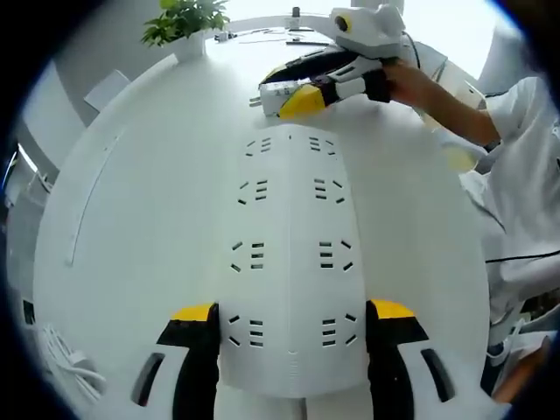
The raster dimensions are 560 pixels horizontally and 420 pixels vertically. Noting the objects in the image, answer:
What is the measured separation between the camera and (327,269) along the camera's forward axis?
9.9 cm

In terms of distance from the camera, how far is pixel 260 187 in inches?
4.83

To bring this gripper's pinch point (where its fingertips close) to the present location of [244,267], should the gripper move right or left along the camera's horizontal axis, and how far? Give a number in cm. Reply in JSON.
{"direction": "left", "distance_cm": 2.2}

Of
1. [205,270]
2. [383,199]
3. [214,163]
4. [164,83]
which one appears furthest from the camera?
[164,83]

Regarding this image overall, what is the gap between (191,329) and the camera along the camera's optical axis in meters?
0.070

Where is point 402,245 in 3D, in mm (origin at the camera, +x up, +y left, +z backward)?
(-23, -96, -132)

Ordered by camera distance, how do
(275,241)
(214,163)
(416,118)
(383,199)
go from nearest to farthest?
(275,241) < (383,199) < (214,163) < (416,118)

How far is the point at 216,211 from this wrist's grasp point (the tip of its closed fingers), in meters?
0.085

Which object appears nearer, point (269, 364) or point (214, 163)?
point (269, 364)

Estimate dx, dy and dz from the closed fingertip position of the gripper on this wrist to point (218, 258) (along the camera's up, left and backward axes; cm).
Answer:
(2.0, 5.0, -0.8)

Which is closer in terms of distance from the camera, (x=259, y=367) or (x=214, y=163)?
(x=259, y=367)

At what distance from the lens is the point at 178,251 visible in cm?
13.5

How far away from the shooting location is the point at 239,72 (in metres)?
0.296

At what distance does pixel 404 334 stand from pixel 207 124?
28.1 cm

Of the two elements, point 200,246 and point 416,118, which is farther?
point 416,118

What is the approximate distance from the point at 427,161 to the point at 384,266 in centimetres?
15.5

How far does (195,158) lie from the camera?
17.9 cm

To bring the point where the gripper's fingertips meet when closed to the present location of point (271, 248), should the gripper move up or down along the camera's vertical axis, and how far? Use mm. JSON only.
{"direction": "up", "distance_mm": 34}

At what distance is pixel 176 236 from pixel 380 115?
292mm

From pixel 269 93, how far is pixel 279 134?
0.254ft

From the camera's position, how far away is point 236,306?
93 mm

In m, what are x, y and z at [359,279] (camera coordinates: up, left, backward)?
(-0.036, -0.042, -0.099)

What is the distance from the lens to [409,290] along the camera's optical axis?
11.6 centimetres

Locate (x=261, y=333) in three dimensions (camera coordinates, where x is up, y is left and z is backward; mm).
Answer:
(-62, 14, -84)

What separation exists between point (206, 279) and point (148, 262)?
65mm

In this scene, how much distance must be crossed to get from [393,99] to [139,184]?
33.8 cm

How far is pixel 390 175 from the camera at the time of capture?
0.163 m
